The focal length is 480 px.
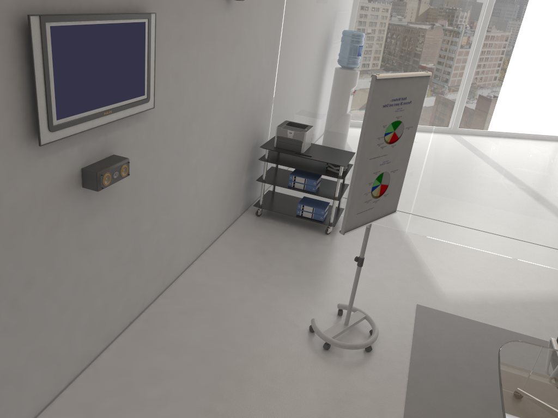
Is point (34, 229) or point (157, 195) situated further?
point (157, 195)

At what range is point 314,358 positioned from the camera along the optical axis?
11.9 feet

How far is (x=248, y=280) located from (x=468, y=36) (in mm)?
3265

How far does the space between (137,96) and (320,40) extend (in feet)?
9.66

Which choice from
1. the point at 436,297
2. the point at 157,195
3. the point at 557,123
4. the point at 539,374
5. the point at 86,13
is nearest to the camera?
the point at 86,13

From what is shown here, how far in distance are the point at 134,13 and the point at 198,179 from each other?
176 centimetres

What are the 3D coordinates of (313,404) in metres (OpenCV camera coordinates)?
(0.23, 1.31, 3.23)

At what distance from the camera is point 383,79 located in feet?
9.48

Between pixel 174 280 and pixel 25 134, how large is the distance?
227 centimetres

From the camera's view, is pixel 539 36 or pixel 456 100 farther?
pixel 456 100

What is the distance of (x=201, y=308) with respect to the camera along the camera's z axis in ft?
13.1

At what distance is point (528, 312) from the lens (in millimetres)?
4563

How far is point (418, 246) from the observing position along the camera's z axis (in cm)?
551

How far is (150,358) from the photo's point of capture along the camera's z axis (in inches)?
134

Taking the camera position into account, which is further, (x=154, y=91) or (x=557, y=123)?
(x=557, y=123)

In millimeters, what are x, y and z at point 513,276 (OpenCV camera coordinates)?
(2497, 724, 5155)

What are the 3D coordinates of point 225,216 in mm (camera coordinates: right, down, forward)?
(-576, 85, 5182)

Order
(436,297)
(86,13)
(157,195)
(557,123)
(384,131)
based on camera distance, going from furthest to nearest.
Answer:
(557,123) > (436,297) > (157,195) > (384,131) > (86,13)

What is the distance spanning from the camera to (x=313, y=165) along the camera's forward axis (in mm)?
5434

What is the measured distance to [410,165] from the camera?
5.52 meters

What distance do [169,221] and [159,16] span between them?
5.18ft

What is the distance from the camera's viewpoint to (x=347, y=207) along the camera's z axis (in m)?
3.19

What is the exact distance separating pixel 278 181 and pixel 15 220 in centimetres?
347
